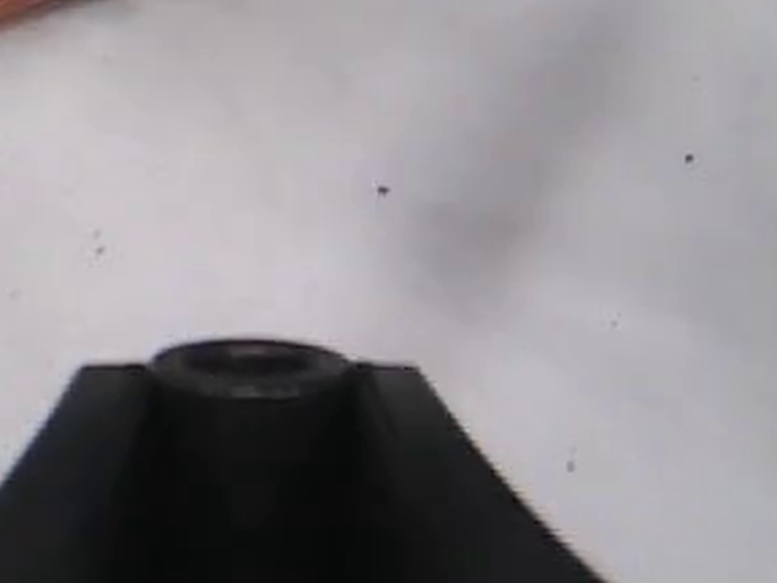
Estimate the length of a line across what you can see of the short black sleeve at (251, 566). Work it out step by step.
Physical size ≈ 1.5 cm
Endpoints: (158, 566), (344, 567)
Size in pixels = √((344 − 158)² + (567 − 566)²) = 186 px
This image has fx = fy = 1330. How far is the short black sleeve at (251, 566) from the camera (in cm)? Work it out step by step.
Depth = focal length × physical size ÷ size in pixels = 1330 × 1.5 ÷ 186 = 10.7 cm
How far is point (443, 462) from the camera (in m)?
0.095
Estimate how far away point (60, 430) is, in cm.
10.1
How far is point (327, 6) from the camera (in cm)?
30.5
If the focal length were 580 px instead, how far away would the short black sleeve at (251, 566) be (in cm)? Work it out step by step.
Depth = focal length × physical size ÷ size in pixels = 580 × 1.5 ÷ 186 = 4.7 cm
